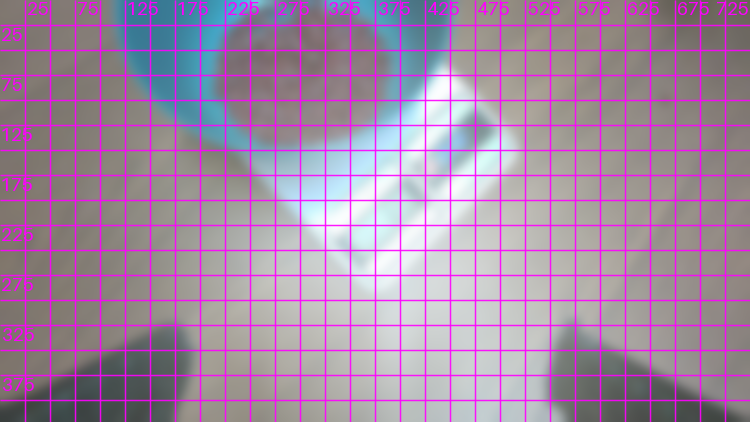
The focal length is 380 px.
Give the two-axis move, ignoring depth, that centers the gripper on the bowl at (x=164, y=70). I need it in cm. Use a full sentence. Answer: You point straight at the bowl at (x=164, y=70) after moving 11.2 cm to the left and 5.1 cm up.
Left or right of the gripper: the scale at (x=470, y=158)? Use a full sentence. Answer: Horizontally, the scale at (x=470, y=158) is offset from the gripper to the right.
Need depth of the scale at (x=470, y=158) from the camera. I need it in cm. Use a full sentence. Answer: The distance from the camera to the scale at (x=470, y=158) comes out to 27.0 cm.
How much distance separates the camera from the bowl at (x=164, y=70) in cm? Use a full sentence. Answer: The camera is separated from the bowl at (x=164, y=70) by 20.1 cm.
